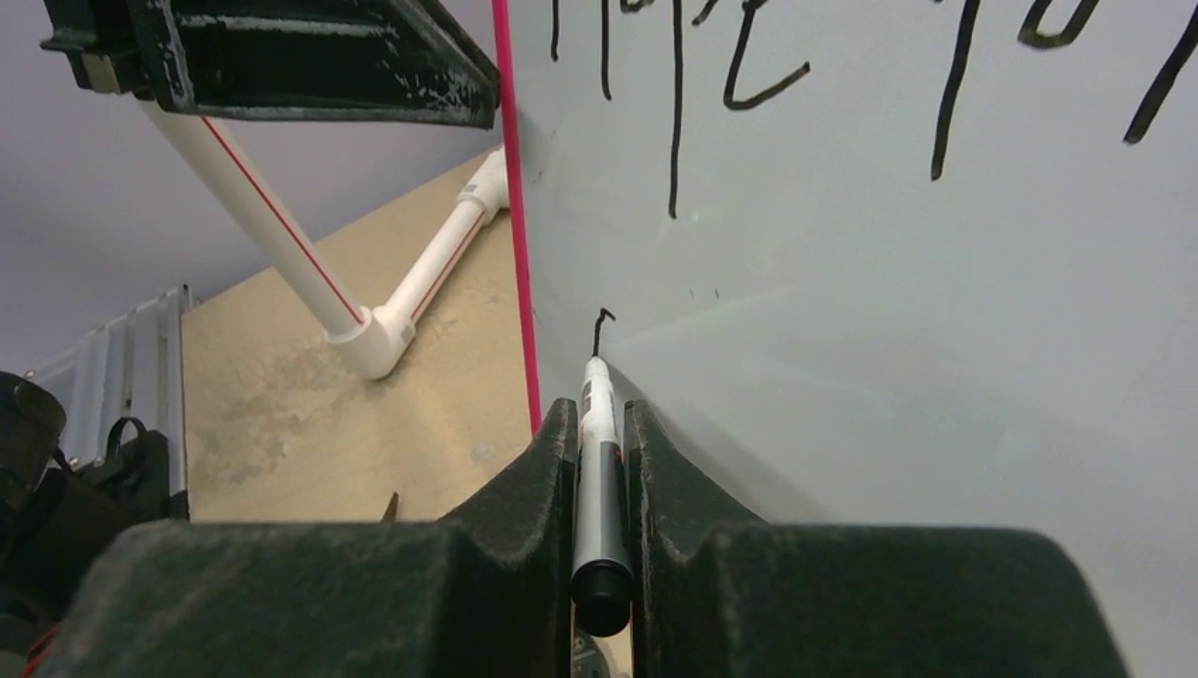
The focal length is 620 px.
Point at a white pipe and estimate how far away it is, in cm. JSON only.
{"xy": [197, 134], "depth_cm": 28.7}
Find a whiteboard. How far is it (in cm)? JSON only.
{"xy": [900, 338], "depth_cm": 15.1}
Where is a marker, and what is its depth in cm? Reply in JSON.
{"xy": [601, 579], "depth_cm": 8.9}
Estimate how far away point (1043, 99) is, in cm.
11.6
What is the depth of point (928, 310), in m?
0.144
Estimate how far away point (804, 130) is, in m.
0.146
